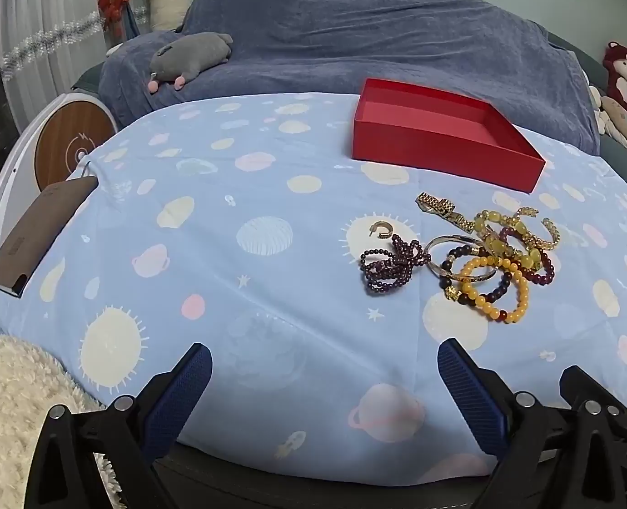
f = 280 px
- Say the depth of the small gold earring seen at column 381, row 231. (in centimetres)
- Roughly 23.0 cm.
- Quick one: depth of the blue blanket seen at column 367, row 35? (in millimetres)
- Maybe 975 mm.
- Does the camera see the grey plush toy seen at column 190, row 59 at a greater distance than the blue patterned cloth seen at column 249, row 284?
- Yes
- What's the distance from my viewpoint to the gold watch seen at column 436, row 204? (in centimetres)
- 24.5 cm or so.
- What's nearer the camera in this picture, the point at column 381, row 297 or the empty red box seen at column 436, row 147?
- The point at column 381, row 297 is closest.
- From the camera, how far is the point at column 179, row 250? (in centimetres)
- Roughly 21.9 cm from the viewpoint.
